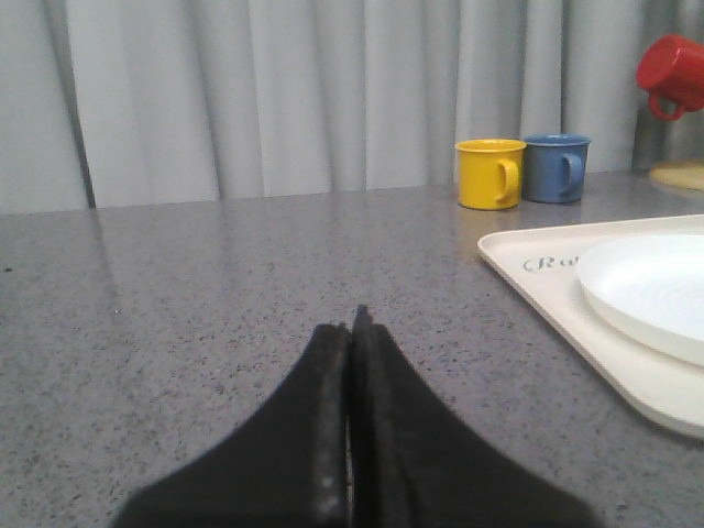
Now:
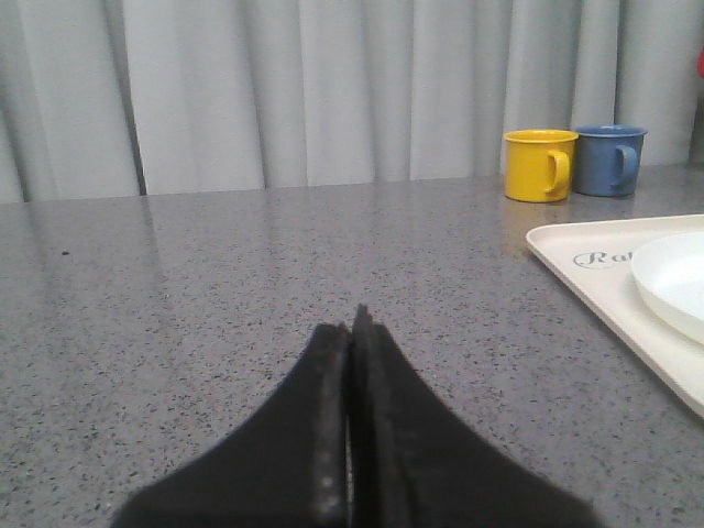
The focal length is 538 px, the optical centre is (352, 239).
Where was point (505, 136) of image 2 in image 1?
[457, 146]
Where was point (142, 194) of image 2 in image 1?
[91, 207]
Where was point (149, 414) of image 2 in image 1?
[94, 434]
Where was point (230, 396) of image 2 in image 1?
[179, 413]
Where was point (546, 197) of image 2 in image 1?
[497, 205]
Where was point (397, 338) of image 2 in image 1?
hidden
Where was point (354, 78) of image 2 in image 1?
[309, 89]
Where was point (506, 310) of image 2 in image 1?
[459, 316]
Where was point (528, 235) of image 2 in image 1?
[480, 242]
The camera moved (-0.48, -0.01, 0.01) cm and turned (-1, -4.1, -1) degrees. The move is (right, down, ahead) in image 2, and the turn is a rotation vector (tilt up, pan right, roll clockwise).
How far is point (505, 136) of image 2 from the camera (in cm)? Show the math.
In image 1: (457, 146)
Lens distortion: small
Without the rotation = (457, 146) rotated by (1, 4.1, 1) degrees = (500, 137)
Shift in x = 500 − 505 = -5 px, too small to triangulate
Depth by eye ≈ 60.8 cm
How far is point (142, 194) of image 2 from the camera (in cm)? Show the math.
In image 1: (91, 207)
Lens distortion: small
Without the rotation = (91, 207) rotated by (1, 4.1, 1) degrees = (137, 195)
Shift in x = 137 − 142 = -5 px, too small to triangulate
Depth by eye ≈ 70.5 cm
